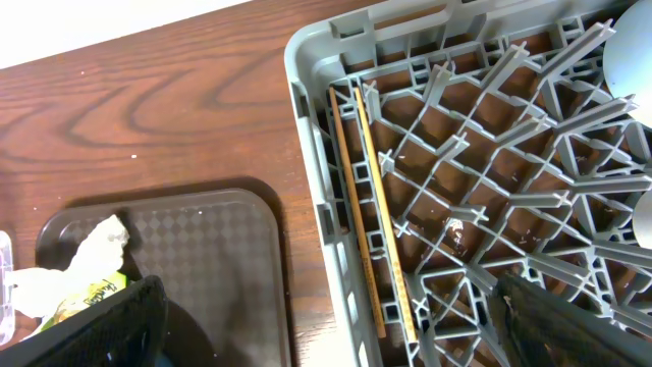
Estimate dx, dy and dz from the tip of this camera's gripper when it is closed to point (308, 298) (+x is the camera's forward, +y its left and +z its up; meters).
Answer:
(0.242, 0.015, -0.084)

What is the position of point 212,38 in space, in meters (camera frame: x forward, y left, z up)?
(0.380, 0.128, 0.166)

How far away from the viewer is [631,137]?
0.276 m

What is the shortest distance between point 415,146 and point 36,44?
46.3 cm

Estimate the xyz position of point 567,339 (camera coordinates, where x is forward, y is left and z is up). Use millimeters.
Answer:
(65, -49, -32)

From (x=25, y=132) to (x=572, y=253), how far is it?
2.048 feet

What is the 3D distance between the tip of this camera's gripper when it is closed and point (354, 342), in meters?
0.160

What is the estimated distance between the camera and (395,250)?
0.301 metres

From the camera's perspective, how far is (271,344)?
33.9 centimetres

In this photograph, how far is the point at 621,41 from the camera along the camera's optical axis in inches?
10.01

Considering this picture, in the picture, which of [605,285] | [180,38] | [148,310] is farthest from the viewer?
[180,38]

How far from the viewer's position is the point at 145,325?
0.272ft

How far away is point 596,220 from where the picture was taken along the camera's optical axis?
0.921 ft

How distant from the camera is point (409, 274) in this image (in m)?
0.306

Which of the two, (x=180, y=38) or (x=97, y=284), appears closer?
(x=97, y=284)

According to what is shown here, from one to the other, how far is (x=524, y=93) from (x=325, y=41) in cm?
19.1

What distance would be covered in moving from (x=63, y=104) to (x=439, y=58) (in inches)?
17.76

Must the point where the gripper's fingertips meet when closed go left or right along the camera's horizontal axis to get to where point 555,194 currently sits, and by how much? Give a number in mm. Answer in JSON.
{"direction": "right", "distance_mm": 156}

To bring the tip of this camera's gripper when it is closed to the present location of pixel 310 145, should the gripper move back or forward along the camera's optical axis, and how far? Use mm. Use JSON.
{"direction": "forward", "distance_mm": 151}

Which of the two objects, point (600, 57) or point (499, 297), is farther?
point (600, 57)

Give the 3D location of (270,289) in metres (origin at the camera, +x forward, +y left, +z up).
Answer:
(0.343, 0.055, -0.111)

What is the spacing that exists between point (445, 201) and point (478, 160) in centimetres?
5.0

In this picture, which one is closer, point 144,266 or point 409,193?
point 409,193

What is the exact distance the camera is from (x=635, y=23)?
0.247m

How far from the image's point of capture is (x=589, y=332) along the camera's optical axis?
0.061m

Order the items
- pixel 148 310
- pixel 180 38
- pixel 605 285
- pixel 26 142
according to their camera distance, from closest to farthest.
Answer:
pixel 148 310
pixel 605 285
pixel 180 38
pixel 26 142

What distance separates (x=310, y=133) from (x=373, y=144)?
8.5 centimetres
